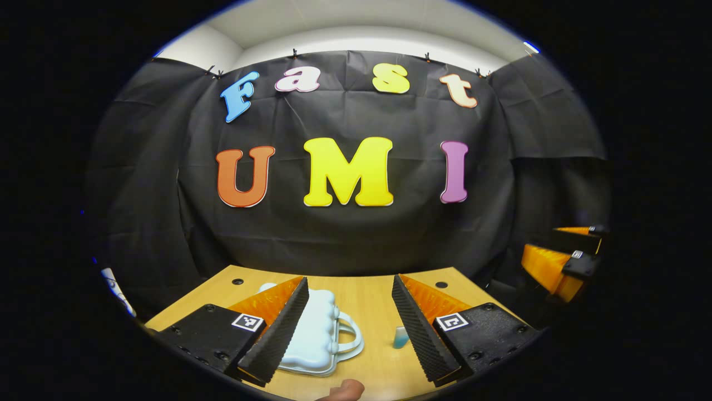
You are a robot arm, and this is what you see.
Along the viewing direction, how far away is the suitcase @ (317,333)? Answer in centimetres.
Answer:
22.1 cm.
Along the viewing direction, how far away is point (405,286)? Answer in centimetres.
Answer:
11.4 cm.
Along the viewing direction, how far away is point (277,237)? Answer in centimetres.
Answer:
65.4 cm.
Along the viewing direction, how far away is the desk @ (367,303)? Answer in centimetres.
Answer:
48.8 cm.
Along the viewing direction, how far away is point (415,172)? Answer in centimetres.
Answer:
66.0 cm.
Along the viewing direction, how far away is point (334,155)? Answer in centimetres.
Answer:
64.4 cm.
